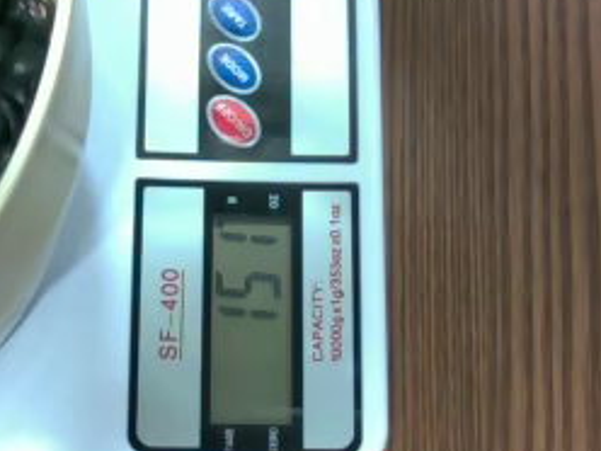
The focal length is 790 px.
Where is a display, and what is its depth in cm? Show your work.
Pixel: (253, 241)
Opposite edges: (253, 217), (253, 425)
Size in the image = 425 - 217 = 208 px
Real size ≈ 5.1 cm
Depth = focal length × real size / size in the image = 790 × 5.1 / 208 = 19.4 cm
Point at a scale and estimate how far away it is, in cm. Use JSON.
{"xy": [187, 367], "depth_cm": 19.0}
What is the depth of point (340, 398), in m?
0.190
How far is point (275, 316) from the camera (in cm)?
19.2
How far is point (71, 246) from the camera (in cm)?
19.4
